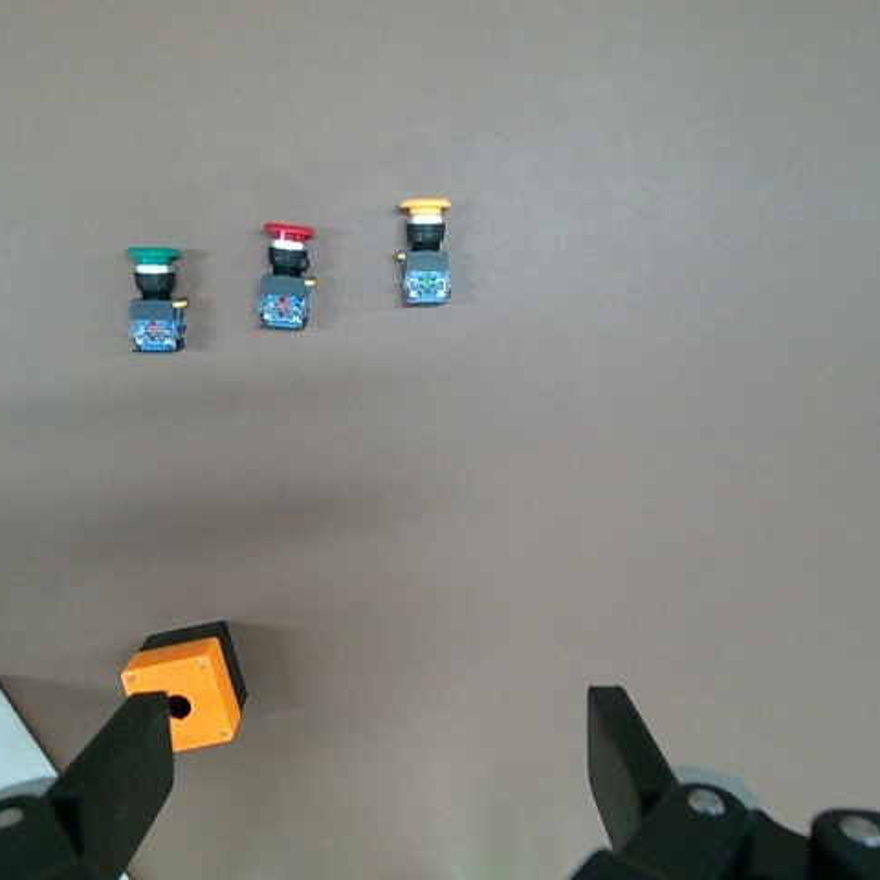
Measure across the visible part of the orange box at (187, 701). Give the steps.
Real size ~ 10.2 cm
Edge pixels: (170, 630), (199, 748)
Size in the image = sqrt((199 - 170)**2 + (748 - 630)**2) = 122 px
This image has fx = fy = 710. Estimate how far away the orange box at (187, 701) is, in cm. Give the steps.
Depth = focal length * real size / size in the image = 710 * 10.2 / 122 = 59.4 cm
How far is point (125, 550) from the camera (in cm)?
60.3
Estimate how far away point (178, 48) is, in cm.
52.1
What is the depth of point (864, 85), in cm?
54.8
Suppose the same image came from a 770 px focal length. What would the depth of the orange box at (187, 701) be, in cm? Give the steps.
Depth = focal length * real size / size in the image = 770 * 10.2 / 122 = 64.4 cm
